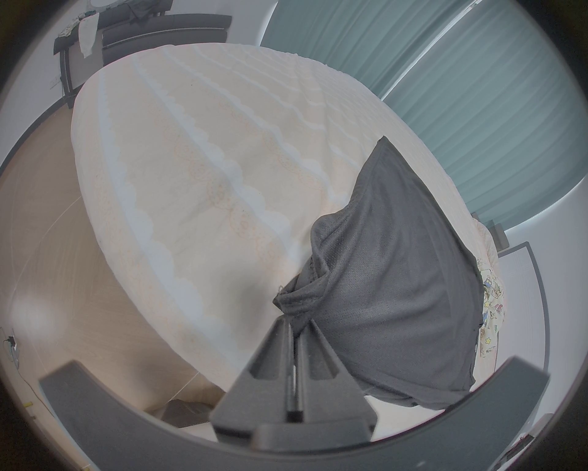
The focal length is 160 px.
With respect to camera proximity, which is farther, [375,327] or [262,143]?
[262,143]

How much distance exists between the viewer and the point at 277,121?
0.567 ft

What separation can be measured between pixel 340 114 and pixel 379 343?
380 millimetres

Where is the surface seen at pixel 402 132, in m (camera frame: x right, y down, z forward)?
(0.478, -0.448, 0.531)

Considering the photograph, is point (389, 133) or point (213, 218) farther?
point (389, 133)

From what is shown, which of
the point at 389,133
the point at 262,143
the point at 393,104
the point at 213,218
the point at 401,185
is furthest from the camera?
the point at 393,104

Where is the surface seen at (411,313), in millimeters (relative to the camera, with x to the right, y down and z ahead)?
(127, 83, 135)

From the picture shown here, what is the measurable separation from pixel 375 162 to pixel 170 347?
1.030 ft

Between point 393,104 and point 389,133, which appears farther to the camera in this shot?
point 393,104

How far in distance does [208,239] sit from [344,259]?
9.9 centimetres

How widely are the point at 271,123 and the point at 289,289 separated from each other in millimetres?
183

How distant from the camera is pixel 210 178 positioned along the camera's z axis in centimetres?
11.0

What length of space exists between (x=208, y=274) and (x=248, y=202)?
0.058 meters

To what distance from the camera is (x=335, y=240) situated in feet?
0.407

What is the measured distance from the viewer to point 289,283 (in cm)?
10.6

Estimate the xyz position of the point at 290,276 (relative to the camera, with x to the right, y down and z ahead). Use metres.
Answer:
(-0.002, 0.028, 0.108)

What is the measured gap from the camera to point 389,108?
2.540ft

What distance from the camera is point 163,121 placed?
0.109m

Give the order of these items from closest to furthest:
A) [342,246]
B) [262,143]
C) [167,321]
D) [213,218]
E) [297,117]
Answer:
[167,321], [213,218], [342,246], [262,143], [297,117]

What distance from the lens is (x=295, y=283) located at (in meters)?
0.107

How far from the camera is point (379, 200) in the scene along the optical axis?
0.587 ft

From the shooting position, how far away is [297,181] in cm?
14.4

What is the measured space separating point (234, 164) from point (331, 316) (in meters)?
0.141
